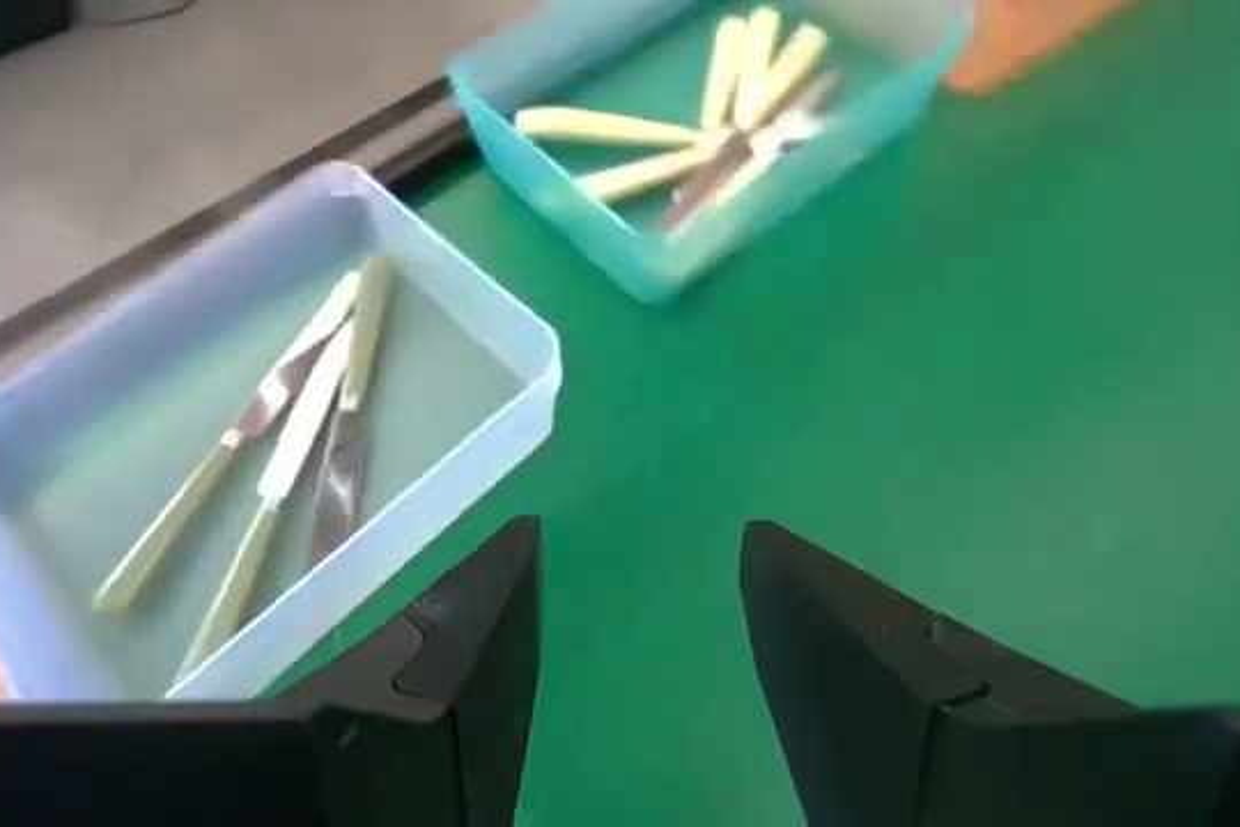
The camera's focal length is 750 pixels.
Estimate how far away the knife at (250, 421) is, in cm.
38.8
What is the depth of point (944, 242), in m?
0.426
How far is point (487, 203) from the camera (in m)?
0.467
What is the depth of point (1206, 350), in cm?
38.0
